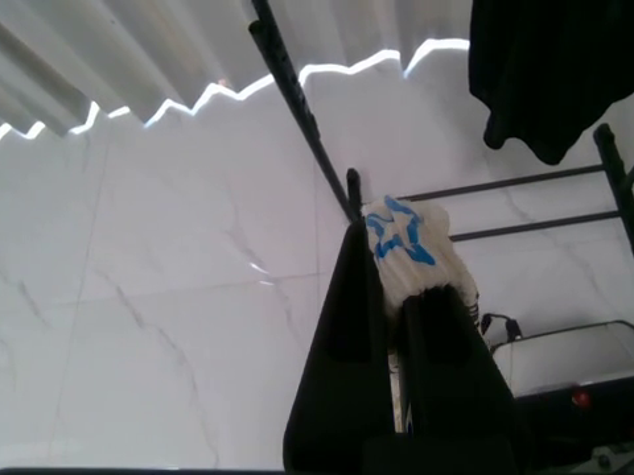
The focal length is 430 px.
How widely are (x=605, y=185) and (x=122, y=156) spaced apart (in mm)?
1523

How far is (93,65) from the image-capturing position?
1.44 m

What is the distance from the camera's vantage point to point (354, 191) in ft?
4.11

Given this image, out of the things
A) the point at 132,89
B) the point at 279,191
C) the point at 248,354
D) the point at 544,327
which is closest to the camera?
the point at 544,327

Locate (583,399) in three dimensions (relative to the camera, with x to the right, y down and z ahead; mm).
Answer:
(471, 287, 726)

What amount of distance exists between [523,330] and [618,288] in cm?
25.4

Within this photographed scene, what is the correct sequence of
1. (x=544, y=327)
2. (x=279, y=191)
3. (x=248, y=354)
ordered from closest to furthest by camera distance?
1. (x=544, y=327)
2. (x=248, y=354)
3. (x=279, y=191)

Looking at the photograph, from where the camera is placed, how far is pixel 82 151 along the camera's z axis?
5.229 feet

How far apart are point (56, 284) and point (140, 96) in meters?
0.69

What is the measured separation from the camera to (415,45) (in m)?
1.37

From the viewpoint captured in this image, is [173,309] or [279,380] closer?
[279,380]

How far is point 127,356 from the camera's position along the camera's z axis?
1.25 meters

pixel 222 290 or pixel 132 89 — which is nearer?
pixel 222 290

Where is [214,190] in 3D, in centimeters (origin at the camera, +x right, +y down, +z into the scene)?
(-32.4, -14.9, 139.7)

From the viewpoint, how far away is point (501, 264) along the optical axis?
109.6 cm

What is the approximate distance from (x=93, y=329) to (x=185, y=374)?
1.130 ft

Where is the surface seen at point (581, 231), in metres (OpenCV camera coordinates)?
(0.690, -0.015, 1.074)

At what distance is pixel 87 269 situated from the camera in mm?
1395

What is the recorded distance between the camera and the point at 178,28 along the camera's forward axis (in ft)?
4.40

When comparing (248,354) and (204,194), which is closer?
(248,354)

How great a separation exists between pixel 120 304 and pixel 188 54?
825mm

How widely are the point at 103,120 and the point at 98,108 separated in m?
0.06

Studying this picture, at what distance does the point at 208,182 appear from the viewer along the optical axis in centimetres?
141.6
